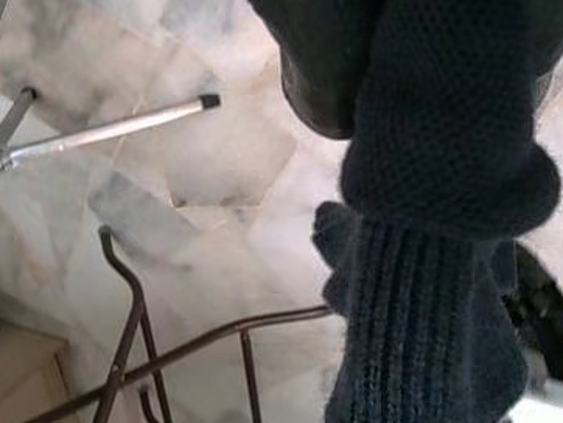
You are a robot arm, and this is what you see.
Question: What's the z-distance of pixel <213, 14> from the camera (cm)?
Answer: 99.4 cm

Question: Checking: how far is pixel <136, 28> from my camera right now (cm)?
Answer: 107.1 cm

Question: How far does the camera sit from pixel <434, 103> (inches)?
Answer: 2.3 in

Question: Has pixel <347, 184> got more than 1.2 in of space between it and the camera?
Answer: yes

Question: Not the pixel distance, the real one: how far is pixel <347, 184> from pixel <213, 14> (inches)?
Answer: 38.7 in

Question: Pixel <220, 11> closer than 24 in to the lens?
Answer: no

